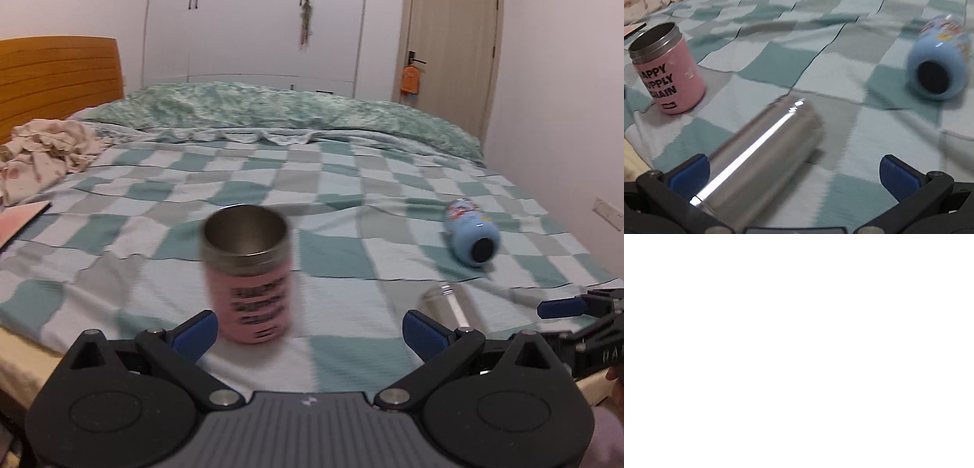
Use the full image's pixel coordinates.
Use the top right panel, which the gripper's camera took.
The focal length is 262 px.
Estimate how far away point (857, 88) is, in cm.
33.7
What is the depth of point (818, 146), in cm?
26.8
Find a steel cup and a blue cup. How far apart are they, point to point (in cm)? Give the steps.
Steel cup: pixel (760, 157), depth ~ 20.8 cm
Blue cup: pixel (939, 66), depth ~ 26.8 cm
Gap across the image ~ 21.2 cm
Depth gap = 26.8 - 20.8 = 6.0 cm
Total distance = sqrt(gap across the image**2 + depth gap**2) = sqrt(21.2**2 + 6.0**2) = 22.0 cm
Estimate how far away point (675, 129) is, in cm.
31.8
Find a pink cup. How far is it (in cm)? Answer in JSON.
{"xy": [668, 68], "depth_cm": 30.4}
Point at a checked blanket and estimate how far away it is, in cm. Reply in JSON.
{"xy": [829, 68], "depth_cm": 38.3}
